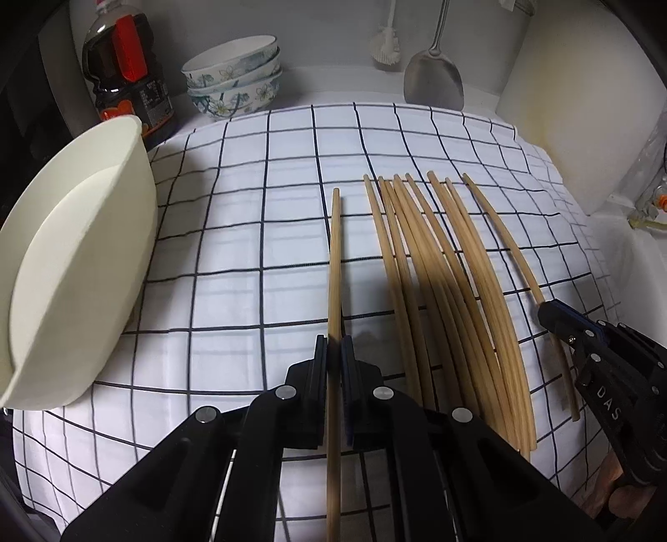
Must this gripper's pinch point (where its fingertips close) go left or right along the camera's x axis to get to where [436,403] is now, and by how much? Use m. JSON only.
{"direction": "right", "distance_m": 0.059}

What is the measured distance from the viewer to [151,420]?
109 millimetres

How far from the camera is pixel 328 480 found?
9.8 centimetres

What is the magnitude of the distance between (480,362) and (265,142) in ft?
0.85

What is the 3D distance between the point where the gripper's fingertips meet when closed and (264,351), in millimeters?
40

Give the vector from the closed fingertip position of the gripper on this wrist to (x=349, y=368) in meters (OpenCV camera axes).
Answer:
(0.006, -0.002, -0.041)

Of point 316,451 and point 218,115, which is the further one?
point 218,115

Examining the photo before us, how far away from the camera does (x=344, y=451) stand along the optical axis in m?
0.11

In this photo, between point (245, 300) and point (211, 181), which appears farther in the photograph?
point (211, 181)

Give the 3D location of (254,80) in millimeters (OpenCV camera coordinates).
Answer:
(-83, -208, 200)

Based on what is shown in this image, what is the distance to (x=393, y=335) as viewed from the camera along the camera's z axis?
0.15 meters

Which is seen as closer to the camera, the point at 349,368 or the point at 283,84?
the point at 349,368

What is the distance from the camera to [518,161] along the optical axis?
247 millimetres

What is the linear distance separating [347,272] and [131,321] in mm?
158

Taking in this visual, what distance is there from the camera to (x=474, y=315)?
149 mm

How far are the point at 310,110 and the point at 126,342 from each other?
27.3 cm

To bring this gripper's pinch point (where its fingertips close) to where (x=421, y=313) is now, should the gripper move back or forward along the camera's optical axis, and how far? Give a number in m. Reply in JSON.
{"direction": "forward", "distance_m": 0.023}

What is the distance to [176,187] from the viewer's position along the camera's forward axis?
0.20 meters

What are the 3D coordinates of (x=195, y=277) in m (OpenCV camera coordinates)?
(-0.094, -0.001, 0.157)

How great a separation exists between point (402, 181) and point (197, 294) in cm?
18.8

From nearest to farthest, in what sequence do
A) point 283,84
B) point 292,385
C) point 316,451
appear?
point 292,385 → point 316,451 → point 283,84

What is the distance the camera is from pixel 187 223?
17.9 cm

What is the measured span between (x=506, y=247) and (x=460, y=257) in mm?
56

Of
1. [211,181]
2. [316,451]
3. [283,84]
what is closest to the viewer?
[316,451]

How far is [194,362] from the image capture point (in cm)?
13.1

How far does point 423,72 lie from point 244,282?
31.6 centimetres

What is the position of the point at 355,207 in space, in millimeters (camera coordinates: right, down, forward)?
(17, -55, 191)
